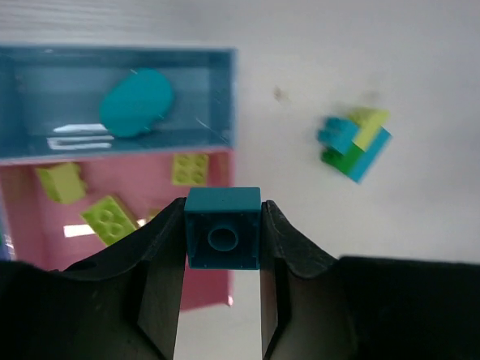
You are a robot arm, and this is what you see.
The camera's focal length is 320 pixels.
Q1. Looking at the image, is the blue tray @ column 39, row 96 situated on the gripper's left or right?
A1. From what I can see, left.

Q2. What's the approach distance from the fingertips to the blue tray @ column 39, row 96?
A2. Estimated 129 mm.

